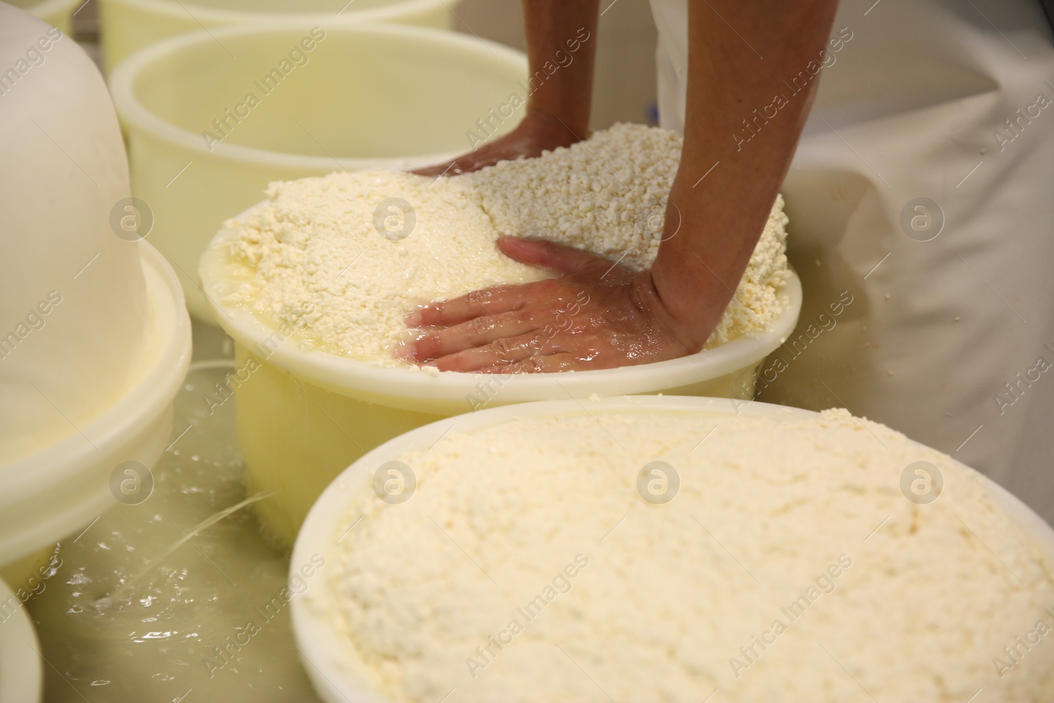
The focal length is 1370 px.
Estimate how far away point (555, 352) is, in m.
0.845
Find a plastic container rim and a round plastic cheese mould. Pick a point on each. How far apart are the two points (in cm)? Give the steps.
Plastic container rim: at (465, 385), depth: about 80.4 cm
Round plastic cheese mould: at (393, 402), depth: about 82.2 cm
Gap in the image plane: about 4.5 cm
Depth gap = 82.2 - 80.4 = 1.8 cm
Distance = sqrt(gap in the image plane^2 + depth gap^2) = sqrt(4.5^2 + 1.8^2) = 4.8 cm
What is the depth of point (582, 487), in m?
0.714
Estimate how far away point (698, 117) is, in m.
0.792
